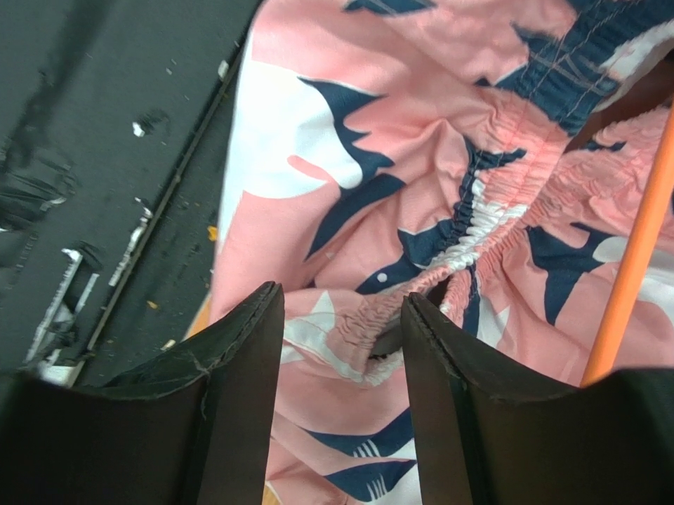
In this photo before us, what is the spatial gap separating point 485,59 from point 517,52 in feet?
0.03

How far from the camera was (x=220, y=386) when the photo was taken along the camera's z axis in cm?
7.5

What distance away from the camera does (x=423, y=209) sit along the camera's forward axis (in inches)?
7.48

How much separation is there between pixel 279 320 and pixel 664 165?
117 millimetres

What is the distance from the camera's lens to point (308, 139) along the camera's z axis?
165mm

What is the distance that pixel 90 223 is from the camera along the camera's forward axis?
0.20 meters

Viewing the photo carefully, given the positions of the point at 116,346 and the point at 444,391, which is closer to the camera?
the point at 444,391

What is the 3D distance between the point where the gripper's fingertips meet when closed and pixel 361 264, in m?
0.05

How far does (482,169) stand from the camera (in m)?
0.17

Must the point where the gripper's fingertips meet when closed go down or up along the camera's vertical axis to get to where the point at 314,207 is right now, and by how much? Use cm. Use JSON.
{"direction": "up", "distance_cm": 3.3}

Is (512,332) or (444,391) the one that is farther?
(512,332)

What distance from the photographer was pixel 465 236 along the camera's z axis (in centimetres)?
17.8

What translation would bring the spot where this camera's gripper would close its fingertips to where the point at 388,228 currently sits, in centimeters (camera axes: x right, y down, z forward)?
(2.1, -2.7, 4.6)

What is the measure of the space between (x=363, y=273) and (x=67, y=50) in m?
0.15

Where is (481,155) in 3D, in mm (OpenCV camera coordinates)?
(55, -37, 171)

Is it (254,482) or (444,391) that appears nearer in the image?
(444,391)

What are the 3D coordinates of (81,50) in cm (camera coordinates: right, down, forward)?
(-10.2, -8.1, 18.2)

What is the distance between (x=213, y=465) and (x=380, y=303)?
0.381ft

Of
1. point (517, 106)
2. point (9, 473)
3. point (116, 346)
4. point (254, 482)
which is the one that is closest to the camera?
point (9, 473)

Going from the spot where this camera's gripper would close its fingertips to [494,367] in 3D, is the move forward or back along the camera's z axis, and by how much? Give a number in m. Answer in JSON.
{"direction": "back", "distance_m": 0.067}

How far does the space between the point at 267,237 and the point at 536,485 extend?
0.452ft

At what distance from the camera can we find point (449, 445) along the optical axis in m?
0.07

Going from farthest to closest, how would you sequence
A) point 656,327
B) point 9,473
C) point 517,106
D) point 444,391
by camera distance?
point 656,327
point 517,106
point 444,391
point 9,473

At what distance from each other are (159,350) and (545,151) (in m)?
0.20

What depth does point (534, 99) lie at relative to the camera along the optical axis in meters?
0.15

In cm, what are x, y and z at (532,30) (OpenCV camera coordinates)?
(6.3, -7.1, 14.2)

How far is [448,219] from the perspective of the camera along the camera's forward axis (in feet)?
0.61
